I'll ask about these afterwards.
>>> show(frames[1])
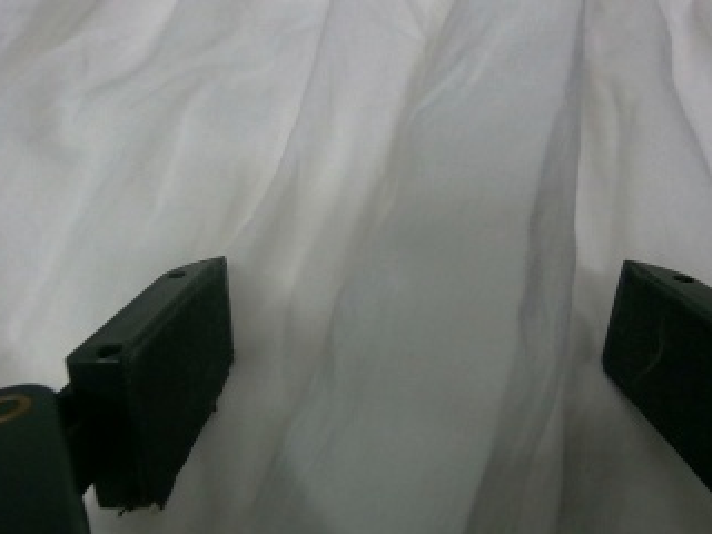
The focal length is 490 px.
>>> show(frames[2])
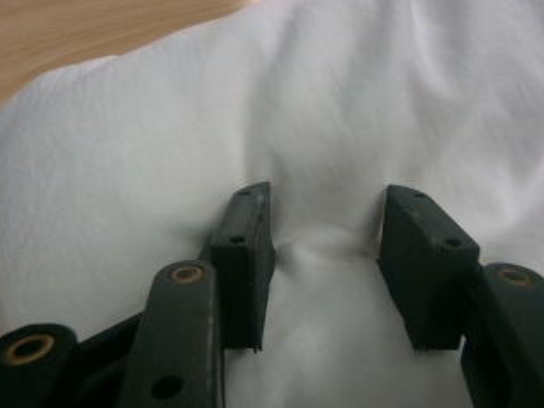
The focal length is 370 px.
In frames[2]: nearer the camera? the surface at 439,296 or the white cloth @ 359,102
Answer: the surface at 439,296
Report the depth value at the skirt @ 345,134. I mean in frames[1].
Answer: 6.1 inches
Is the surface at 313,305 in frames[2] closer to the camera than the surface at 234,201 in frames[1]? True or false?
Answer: true
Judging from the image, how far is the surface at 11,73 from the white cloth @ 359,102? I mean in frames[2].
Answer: 8.7 inches
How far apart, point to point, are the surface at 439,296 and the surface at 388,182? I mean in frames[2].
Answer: 2.0 inches
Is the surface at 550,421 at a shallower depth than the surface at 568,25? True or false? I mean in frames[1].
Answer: true
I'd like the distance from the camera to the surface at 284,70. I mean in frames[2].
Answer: 4.8 inches
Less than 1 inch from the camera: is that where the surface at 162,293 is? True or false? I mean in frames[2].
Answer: false
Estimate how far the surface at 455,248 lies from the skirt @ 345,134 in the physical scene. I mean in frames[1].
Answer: 2.5 inches
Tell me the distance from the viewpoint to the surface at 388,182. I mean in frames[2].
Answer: 4.6 inches
